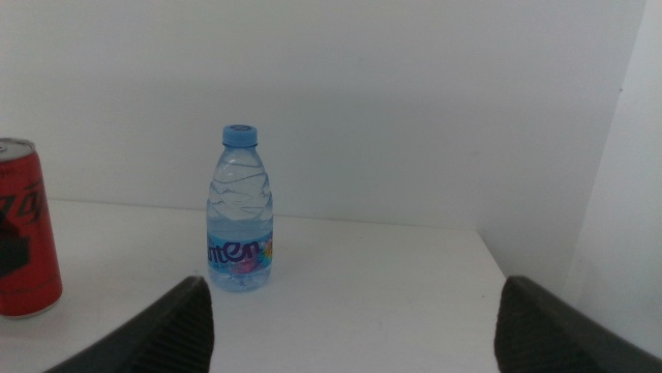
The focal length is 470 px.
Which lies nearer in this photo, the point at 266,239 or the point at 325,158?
the point at 266,239

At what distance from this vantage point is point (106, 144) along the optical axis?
63.3cm

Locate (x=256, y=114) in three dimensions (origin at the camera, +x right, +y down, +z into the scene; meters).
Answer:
(-0.099, -0.093, 0.614)

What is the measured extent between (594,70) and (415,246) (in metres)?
0.31

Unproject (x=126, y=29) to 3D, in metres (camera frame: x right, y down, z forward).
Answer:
(-0.251, -0.191, 0.578)

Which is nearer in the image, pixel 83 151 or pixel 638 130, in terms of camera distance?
pixel 638 130

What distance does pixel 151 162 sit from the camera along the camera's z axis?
642 mm

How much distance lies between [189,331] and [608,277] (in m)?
0.61

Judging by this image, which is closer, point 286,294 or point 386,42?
point 286,294

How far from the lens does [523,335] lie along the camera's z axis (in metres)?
0.10

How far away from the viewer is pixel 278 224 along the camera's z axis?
625 millimetres

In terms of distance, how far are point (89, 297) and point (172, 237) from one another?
137 mm

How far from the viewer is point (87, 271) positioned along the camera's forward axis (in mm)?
483

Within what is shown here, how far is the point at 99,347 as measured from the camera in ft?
0.27

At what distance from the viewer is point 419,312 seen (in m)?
0.47

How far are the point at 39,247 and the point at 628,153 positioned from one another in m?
0.64

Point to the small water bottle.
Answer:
(240,210)

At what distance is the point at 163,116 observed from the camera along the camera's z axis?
0.62 m
